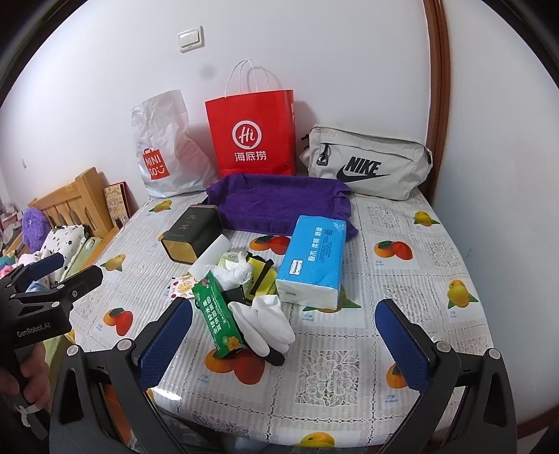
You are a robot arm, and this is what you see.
Query: What's the z-distance of the surface at (182, 165) from the camera?
Result: Looks like 54.2 cm.
Query: camera to the surface at (365, 202) distance pls
Result: I'd estimate 52.5 cm.
Query: Please tell me the depth of the surface at (366, 351) as seen from the camera.
Result: I'd say 24.6 cm.
Query: Could you estimate how far the surface at (377, 107) is from the camera?
Result: 55.4 cm from the camera.
Query: Could you estimate how far the surface at (181, 229) is from the camera?
Result: 38.2 cm.
Query: Next: the surface at (459, 197) or the surface at (261, 275), which is closer to the camera?
Result: the surface at (261, 275)
